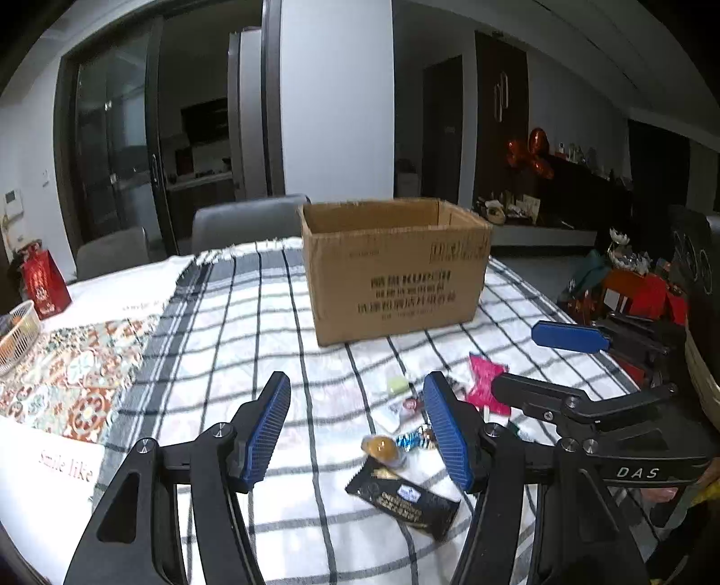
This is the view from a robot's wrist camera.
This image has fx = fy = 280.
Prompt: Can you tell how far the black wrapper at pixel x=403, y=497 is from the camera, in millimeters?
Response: 181

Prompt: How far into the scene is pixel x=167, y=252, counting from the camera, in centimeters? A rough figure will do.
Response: 139

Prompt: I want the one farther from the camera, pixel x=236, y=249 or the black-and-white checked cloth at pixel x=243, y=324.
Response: pixel x=236, y=249

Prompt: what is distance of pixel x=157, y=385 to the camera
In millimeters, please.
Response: 281

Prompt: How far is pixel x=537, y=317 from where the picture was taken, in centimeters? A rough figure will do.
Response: 40

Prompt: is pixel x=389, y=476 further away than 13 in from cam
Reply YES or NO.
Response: NO

